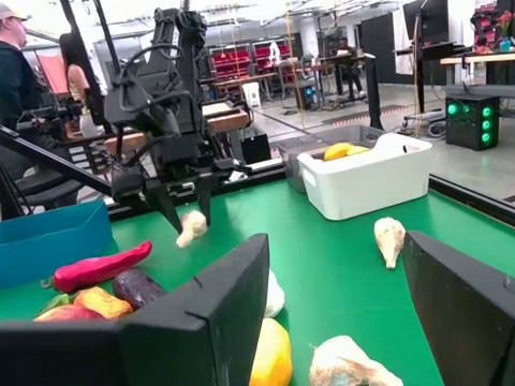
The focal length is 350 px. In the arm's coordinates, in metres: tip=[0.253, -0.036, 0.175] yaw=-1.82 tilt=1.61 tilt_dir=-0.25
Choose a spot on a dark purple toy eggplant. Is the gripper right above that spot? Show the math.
Dark purple toy eggplant: at (136, 288)
Spot straight below the gripper: below the picture
Error right in the picture ~ -0.210 m
Error up in the picture ~ 0.223 m
Picture right, in the arm's axes = (cos(yaw), sin(yaw)) = (cos(-1.82), sin(-1.82)) = (-0.247, -0.969)
Picture up, in the arm's axes = (-sin(yaw), cos(yaw)) = (0.969, -0.247)
Move = error right * picture right + error up * picture up = -0.210 * (-0.247, -0.969) + 0.223 * (0.969, -0.247) = (0.268, 0.148) m
Target = tip + move = (0.253, -0.036) + (0.268, 0.148) = (0.521, 0.112) m
Length of the move = sqrt(0.268**2 + 0.148**2) = 0.306 m
Lined up (within 0.02 m)? 0.306 >= 0.02, so no
